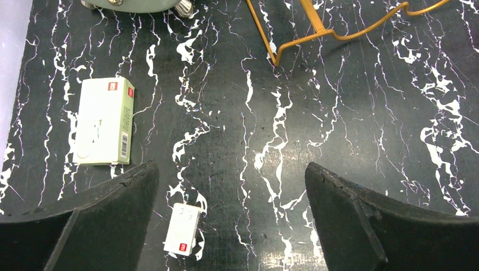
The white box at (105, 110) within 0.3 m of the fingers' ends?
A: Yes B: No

A

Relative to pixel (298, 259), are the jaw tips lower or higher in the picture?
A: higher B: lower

A

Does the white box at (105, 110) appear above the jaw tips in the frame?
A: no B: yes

B

